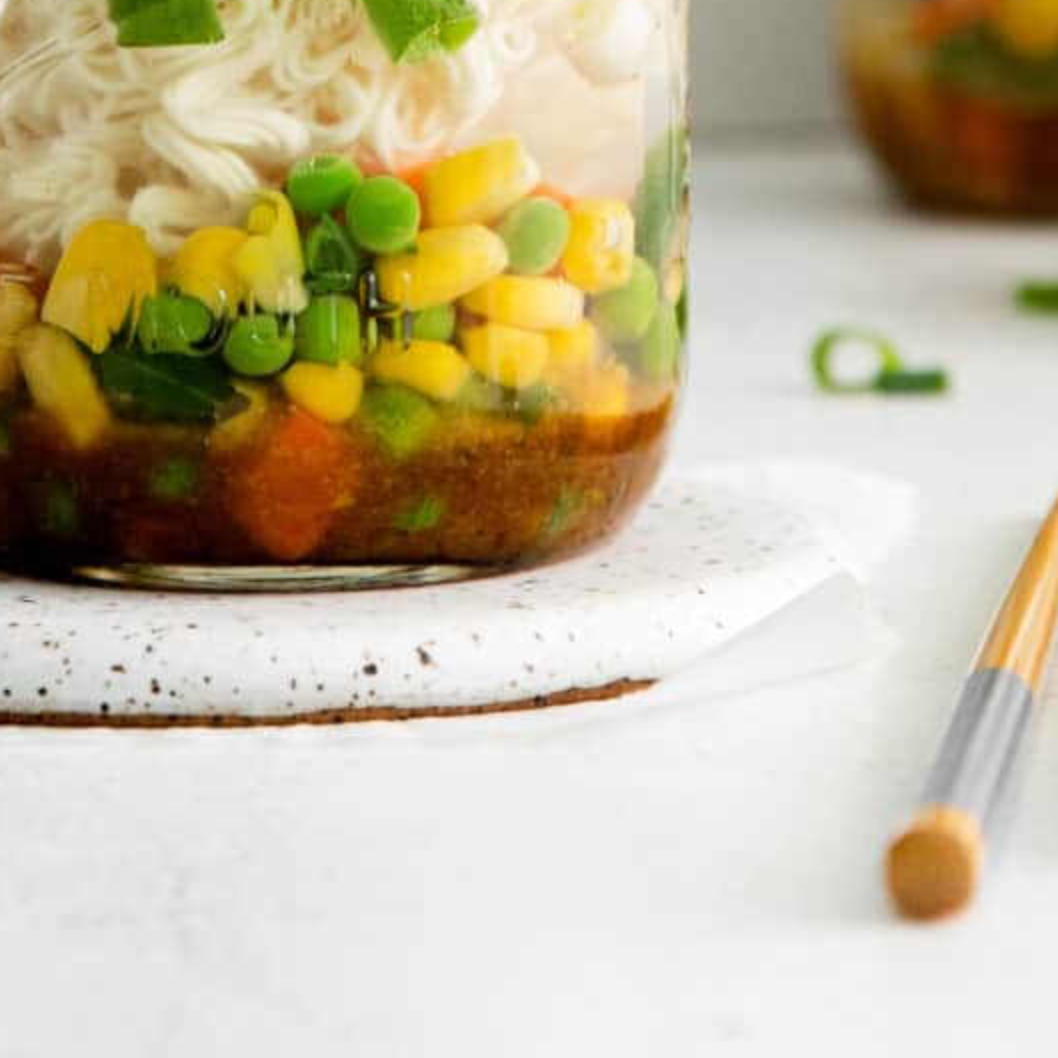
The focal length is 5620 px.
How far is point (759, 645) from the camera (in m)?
0.602
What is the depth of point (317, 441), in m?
0.578
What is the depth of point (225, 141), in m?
0.575
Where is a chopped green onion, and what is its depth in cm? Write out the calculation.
Location: (169, 387)
Opposite edges: (99, 371), (241, 403)
Size in pixels = sqrt((241 - 99)**2 + (403 - 371)**2) = 146 px
True size ~ 1.5 cm
Distance from the camera = focal length * true size / size in pixels = 5620 * 1.5 / 146 = 57.7 cm
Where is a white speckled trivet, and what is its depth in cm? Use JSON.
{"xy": [163, 655], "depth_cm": 57.9}
